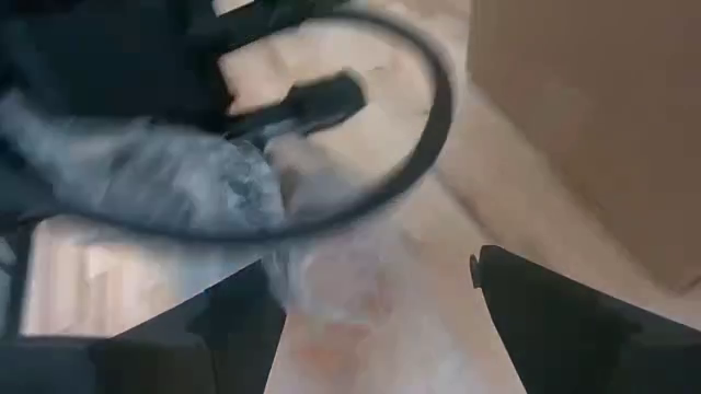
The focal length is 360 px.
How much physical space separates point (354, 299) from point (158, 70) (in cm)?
19.9

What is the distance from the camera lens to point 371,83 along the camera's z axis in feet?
1.387

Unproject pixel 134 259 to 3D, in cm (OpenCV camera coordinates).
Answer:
(-19.8, 5.6, 32.2)

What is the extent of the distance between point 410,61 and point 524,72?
0.180m

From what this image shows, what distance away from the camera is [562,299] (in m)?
0.071

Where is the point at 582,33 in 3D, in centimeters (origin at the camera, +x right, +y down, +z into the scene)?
(14.3, -10.2, 21.8)

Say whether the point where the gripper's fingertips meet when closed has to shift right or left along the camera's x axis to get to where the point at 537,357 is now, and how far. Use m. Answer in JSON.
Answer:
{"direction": "right", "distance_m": 0.031}

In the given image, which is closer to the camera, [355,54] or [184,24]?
[184,24]

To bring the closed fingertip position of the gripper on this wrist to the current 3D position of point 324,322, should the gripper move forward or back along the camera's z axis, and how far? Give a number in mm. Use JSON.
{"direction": "forward", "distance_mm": 151}

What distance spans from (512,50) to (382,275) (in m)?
0.211

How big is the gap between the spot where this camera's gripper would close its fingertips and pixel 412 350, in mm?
157

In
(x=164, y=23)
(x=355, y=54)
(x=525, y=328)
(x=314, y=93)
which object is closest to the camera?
(x=525, y=328)

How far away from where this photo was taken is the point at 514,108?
1.027 ft

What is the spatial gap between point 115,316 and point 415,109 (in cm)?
33.9

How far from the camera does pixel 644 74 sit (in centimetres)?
19.1

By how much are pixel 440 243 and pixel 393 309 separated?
0.065 meters

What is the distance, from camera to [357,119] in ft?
1.273

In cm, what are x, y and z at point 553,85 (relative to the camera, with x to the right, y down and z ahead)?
(14.9, -8.3, 25.9)

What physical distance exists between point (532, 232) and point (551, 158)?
0.065 meters

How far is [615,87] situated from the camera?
21.0 centimetres

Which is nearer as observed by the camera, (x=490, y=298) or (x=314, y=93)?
(x=490, y=298)

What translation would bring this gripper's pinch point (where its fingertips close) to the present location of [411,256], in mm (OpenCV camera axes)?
(37, 27, 171)

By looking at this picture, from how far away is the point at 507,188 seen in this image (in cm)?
30.2

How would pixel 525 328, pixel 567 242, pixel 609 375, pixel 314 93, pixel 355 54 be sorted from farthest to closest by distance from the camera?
pixel 355 54
pixel 567 242
pixel 314 93
pixel 525 328
pixel 609 375

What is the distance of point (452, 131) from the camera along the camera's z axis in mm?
353

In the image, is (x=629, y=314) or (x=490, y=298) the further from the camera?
(x=490, y=298)

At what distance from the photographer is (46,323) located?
0.970 feet
